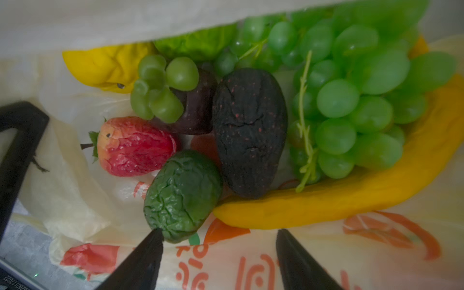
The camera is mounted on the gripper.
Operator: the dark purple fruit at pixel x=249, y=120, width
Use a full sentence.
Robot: The span of the dark purple fruit at pixel x=249, y=120 from edge to edge is 48 millimeters.
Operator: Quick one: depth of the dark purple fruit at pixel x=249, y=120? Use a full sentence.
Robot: The camera is separated from the dark purple fruit at pixel x=249, y=120 by 99 millimeters.
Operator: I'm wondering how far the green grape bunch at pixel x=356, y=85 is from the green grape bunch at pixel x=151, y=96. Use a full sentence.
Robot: The Euclidean distance from the green grape bunch at pixel x=151, y=96 to the green grape bunch at pixel x=356, y=85 measures 113 millimeters.
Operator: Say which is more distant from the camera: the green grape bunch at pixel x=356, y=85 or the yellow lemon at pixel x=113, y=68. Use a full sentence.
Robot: As for the green grape bunch at pixel x=356, y=85 and the yellow lemon at pixel x=113, y=68, the farther away is the yellow lemon.
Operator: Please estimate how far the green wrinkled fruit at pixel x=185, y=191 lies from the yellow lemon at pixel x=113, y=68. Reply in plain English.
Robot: Straight-line distance, the green wrinkled fruit at pixel x=185, y=191 to the yellow lemon at pixel x=113, y=68: 96 millimeters.
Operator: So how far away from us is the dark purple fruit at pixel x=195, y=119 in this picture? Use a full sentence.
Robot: The dark purple fruit at pixel x=195, y=119 has a depth from the camera of 116 millimeters.
